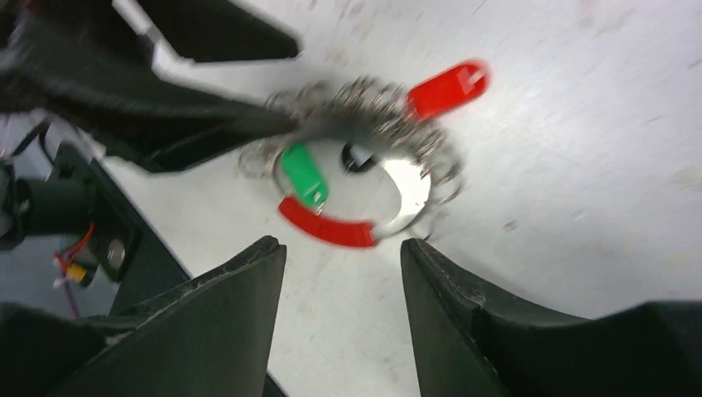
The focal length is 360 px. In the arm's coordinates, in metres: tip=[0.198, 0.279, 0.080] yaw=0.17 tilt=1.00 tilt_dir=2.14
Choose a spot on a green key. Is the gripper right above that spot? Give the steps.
Green key: at (298, 165)
Spot straight below the gripper: (411, 229)
Offset right in the image ≈ -0.085 m
Offset up in the image ≈ 0.043 m
Image right, in the arm's axes = (cos(yaw), sin(yaw)) = (cos(0.17), sin(0.17)) = (0.986, 0.169)
Image up, in the arm's axes = (-sin(yaw), cos(yaw)) = (-0.169, 0.986)
Move = offset right × image right + offset up × image up = -0.085 × (0.986, 0.169) + 0.043 × (-0.169, 0.986) = (-0.091, 0.028) m
Goal = tip + move = (0.198, 0.279) + (-0.091, 0.028) = (0.107, 0.307) m
Distance to move = √((-0.091)² + 0.028²) = 0.095 m
Lined up (within 0.02 m)? 0.095 ≥ 0.02, so no
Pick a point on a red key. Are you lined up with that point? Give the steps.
Red key: at (454, 87)
Spot straight below the gripper: (411, 229)
Offset right in the image ≈ 0.026 m
Offset up in the image ≈ 0.083 m
Image right, in the arm's axes = (cos(yaw), sin(yaw)) = (cos(0.17), sin(0.17)) = (0.986, 0.169)
Image up, in the arm's axes = (-sin(yaw), cos(yaw)) = (-0.169, 0.986)
Move = offset right × image right + offset up × image up = 0.026 × (0.986, 0.169) + 0.083 × (-0.169, 0.986) = (0.012, 0.086) m
Goal = tip + move = (0.198, 0.279) + (0.012, 0.086) = (0.210, 0.365) m
Distance to move = √(0.012² + 0.086²) = 0.087 m
Lined up (within 0.02 m)? 0.087 ≥ 0.02, so no
